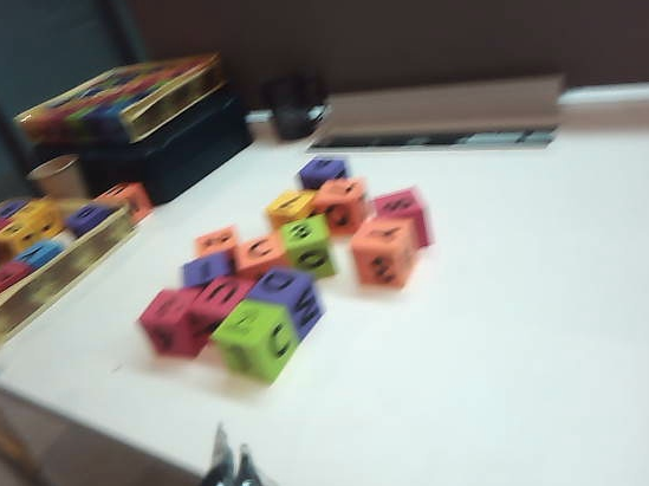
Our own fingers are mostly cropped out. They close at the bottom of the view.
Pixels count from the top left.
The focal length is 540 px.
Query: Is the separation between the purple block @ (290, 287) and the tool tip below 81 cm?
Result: yes
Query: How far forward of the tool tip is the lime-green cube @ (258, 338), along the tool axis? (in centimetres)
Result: around 29.1 cm
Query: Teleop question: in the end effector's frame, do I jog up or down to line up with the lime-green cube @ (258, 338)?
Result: down
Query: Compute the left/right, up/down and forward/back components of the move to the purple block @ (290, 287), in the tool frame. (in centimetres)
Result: right 0.7 cm, down 21.1 cm, forward 35.3 cm
